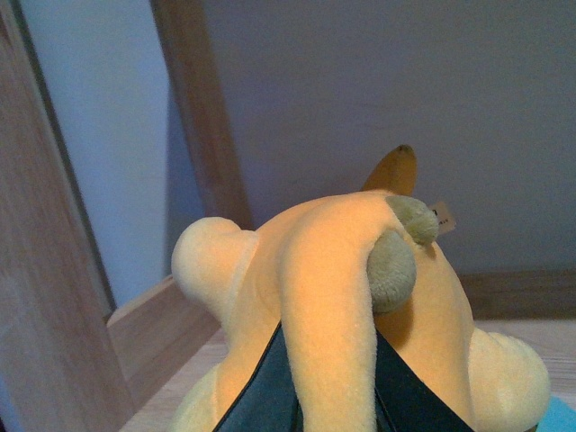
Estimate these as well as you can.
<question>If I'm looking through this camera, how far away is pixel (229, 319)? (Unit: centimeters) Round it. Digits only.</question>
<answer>13</answer>
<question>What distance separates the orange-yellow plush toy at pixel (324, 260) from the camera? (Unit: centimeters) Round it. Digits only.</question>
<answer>8</answer>
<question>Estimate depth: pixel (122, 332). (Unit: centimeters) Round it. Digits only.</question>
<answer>26</answer>
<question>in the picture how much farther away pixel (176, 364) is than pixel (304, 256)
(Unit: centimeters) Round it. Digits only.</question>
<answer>23</answer>
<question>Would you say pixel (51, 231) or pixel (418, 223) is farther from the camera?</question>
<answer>pixel (51, 231)</answer>
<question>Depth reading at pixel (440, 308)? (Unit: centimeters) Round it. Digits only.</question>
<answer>11</answer>
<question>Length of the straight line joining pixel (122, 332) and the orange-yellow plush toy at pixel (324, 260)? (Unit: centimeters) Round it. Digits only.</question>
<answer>24</answer>
